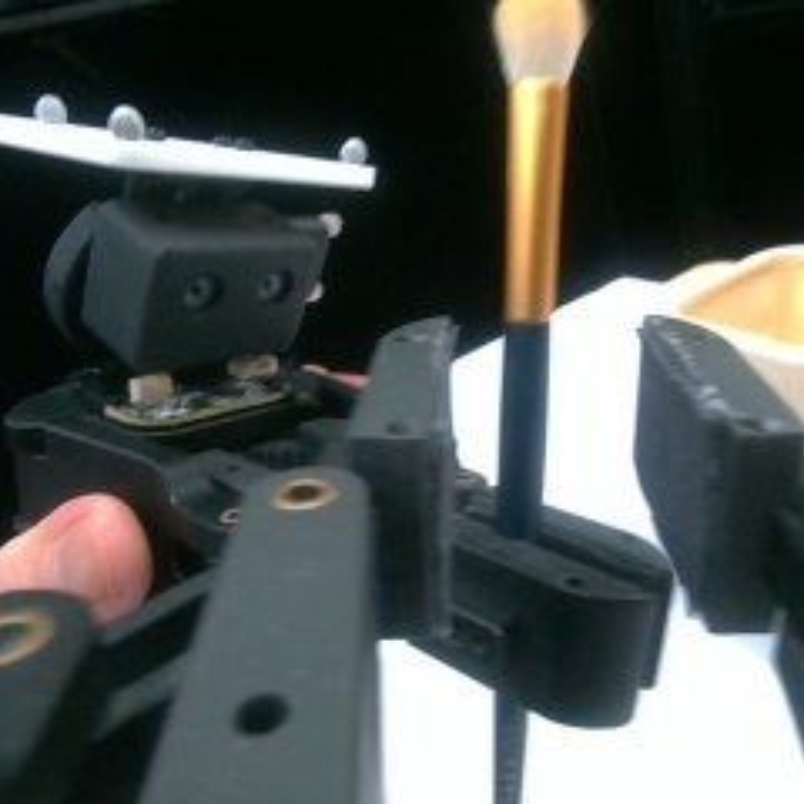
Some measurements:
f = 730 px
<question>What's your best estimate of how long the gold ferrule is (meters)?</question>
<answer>about 0.029 m</answer>
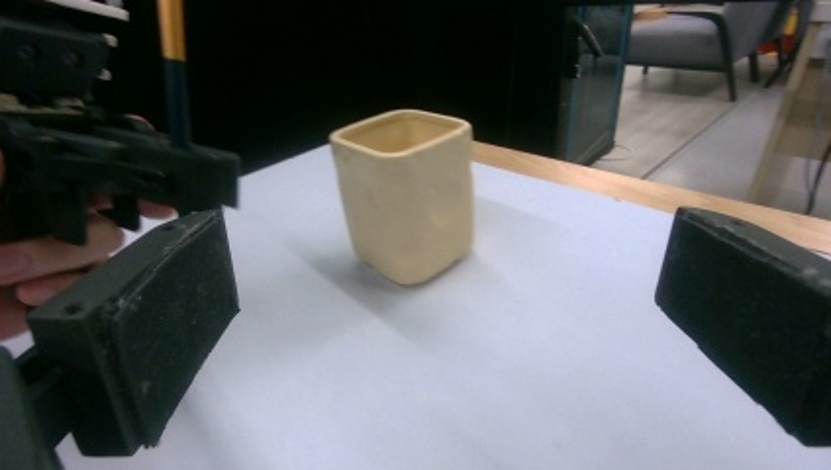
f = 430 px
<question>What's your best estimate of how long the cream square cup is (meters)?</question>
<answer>about 0.137 m</answer>
